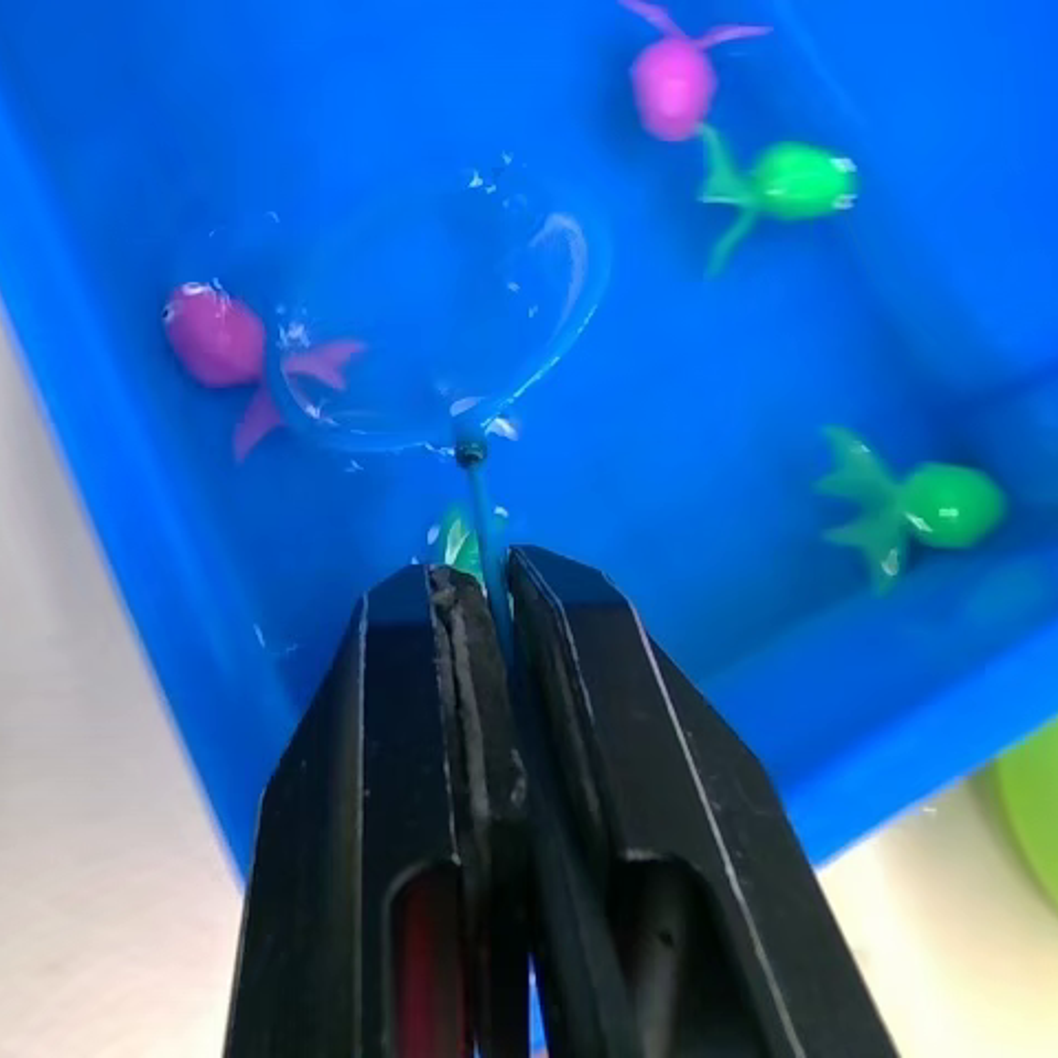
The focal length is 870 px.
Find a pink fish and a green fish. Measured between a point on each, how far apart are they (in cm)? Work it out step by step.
Pink fish: pixel (673, 76), depth ≈ 18.1 cm
Green fish: pixel (801, 181), depth ≈ 18.2 cm
Difference across the image ≈ 3.5 cm
Depth difference = 18.2 - 18.1 = 0.1 cm
Straight-line distance = sqrt(difference across the image^2 + depth difference^2) = sqrt(3.5^2 + 0.1^2) = 3.5 cm
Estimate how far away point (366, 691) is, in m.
0.068
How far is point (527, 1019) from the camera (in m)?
0.061
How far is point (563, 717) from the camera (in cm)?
6.7
